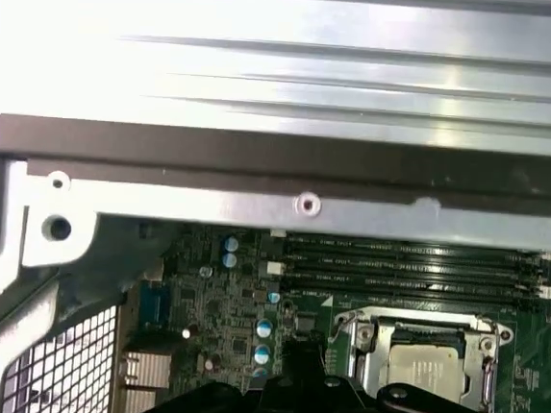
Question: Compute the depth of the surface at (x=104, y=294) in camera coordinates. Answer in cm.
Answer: 14.0 cm

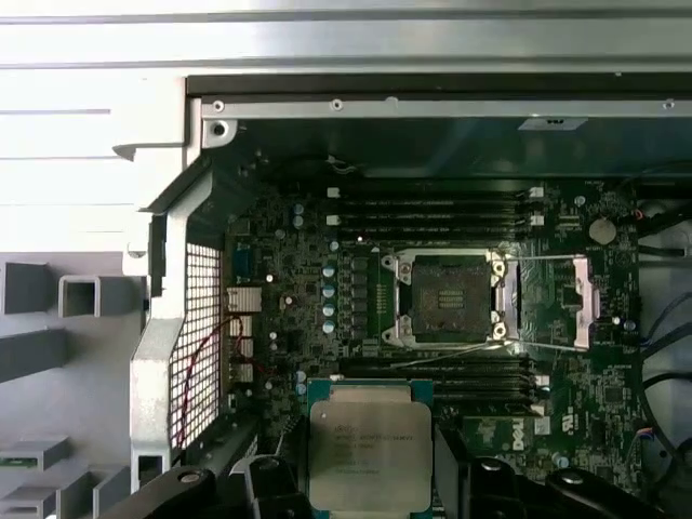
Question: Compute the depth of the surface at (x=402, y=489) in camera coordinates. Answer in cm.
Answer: 14.9 cm

